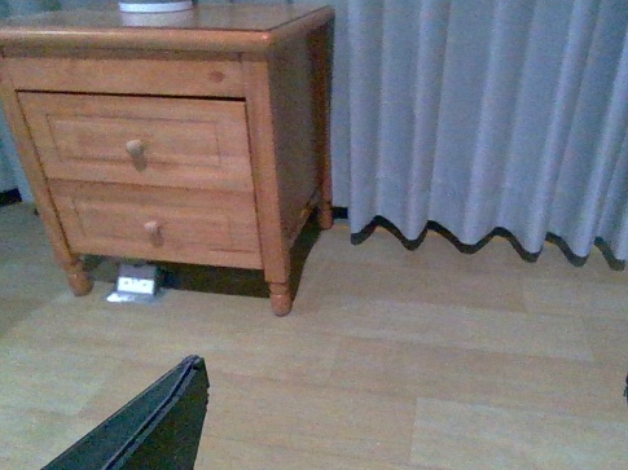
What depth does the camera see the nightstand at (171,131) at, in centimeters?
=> 78.9 cm
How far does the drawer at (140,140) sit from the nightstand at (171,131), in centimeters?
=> 5.8 cm
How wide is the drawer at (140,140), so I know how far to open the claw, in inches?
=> 5.4 in
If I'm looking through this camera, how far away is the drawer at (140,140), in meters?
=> 0.804 m
